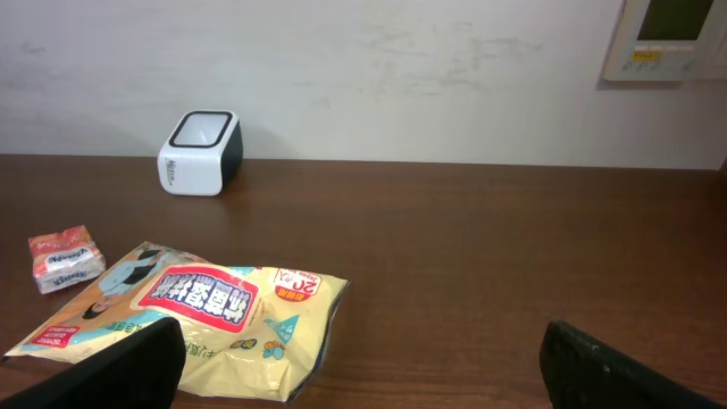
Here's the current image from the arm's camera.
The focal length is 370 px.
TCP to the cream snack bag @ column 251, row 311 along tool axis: 15.4 cm.
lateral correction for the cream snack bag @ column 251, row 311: Left.
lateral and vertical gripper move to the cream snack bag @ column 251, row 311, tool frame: 8.6 cm to the left, 12.6 cm down.
